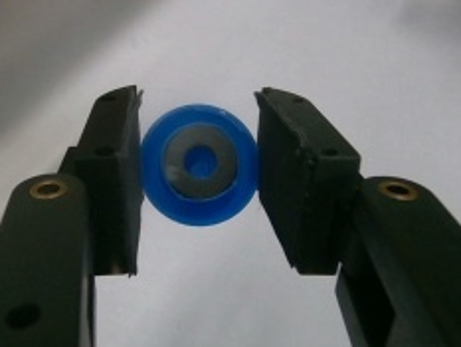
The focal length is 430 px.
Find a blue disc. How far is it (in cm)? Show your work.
Position in the image: (198, 143)
Opposite edges: (199, 106), (199, 225)
Span in pixels = 225 - 106 = 119 px
True span ~ 3.1 cm
Depth = focal length * true span / span in pixels = 430 * 3.1 / 119 = 11.2 cm
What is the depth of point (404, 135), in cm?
26.5
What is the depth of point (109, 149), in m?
0.087
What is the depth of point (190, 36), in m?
0.274
